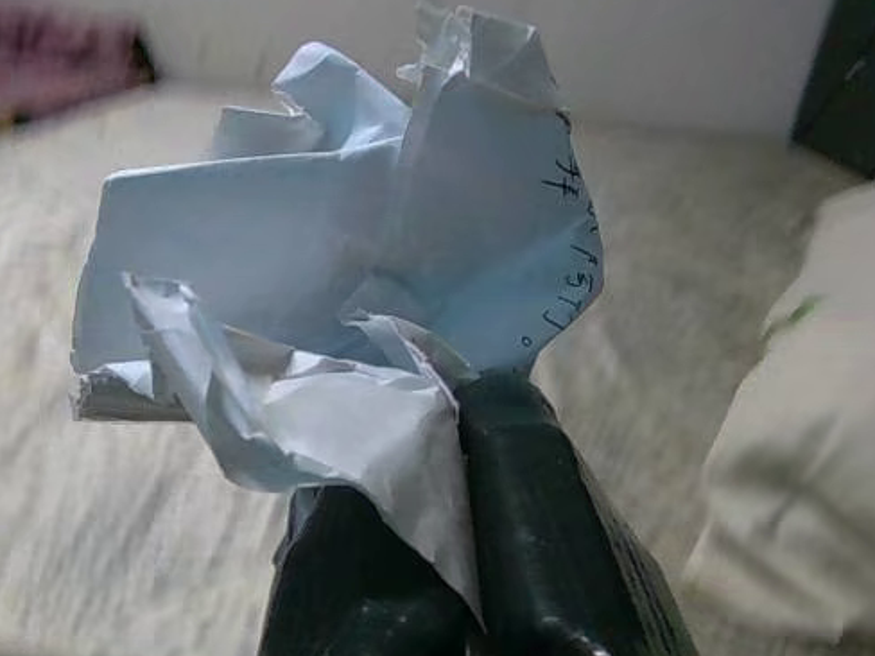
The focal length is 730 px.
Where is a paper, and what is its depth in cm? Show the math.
Location: (350, 208)
Endpoints: (119, 173), (551, 337)
Size in the image = √((551 − 119)² + (337 − 173)²) = 462 px
Actual size ≈ 6.6 cm
Distance from the camera = focal length × actual size / size in the image = 730 × 6.6 / 462 = 10.4 cm
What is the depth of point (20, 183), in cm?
83.3
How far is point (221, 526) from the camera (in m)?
0.352
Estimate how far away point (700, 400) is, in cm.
49.8
